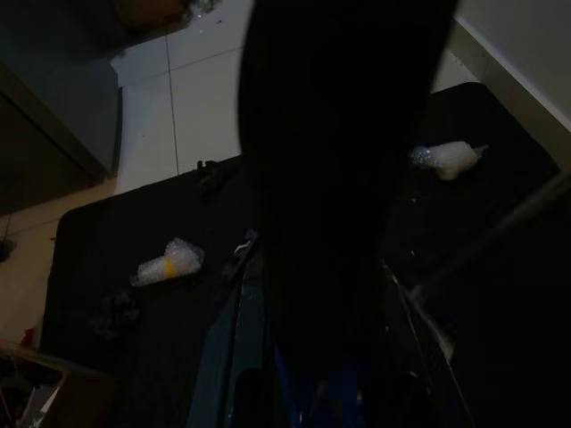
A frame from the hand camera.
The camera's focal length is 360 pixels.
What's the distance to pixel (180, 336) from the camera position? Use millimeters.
725 millimeters from the camera.
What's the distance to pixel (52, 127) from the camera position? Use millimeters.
827 millimeters from the camera.
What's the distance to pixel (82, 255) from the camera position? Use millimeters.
891 millimeters from the camera.
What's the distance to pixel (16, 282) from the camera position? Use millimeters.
900 millimeters from the camera.
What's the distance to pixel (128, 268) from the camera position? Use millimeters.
839 millimeters from the camera.
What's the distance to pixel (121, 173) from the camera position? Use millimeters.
1029 millimeters from the camera.
